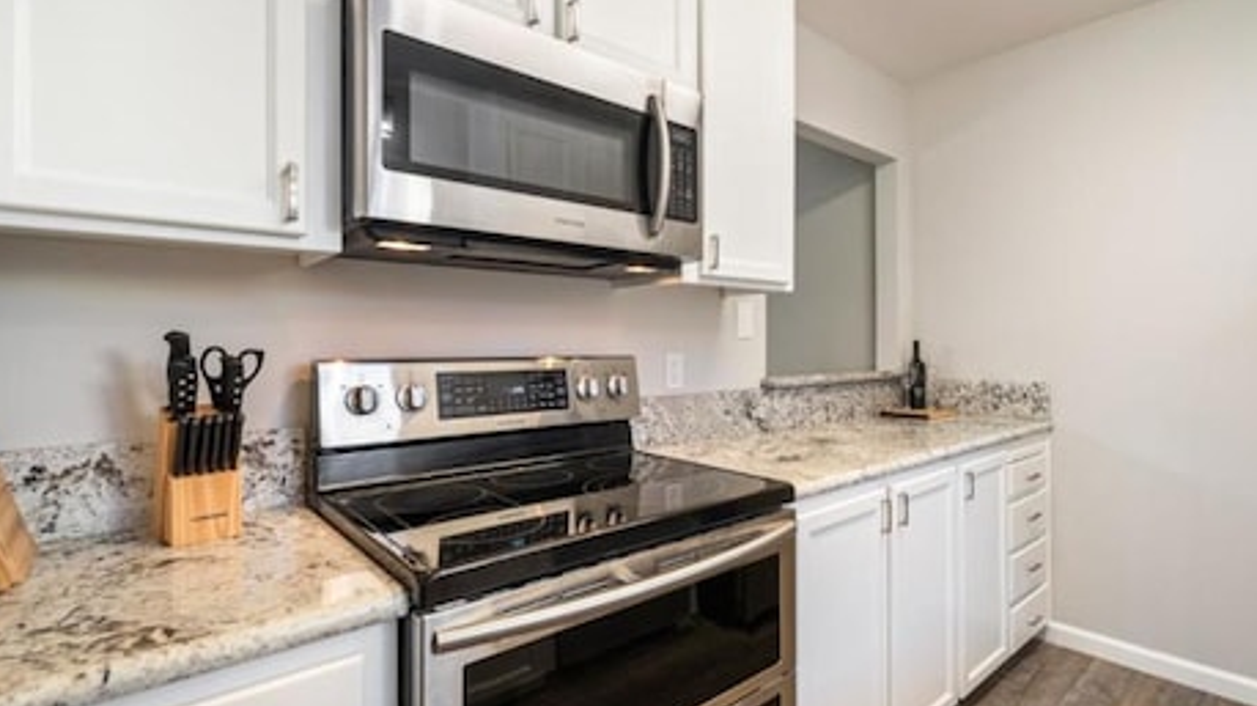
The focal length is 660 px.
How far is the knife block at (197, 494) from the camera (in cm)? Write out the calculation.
Endpoints: (198, 406), (197, 545)
Physical span ≈ 23.2 cm
Span in the image = √((198 - 197)² + (545 - 406)²) = 139 px
Distance = focal length · physical span / span in the image = 660 · 23.2 / 139 = 110.2 cm
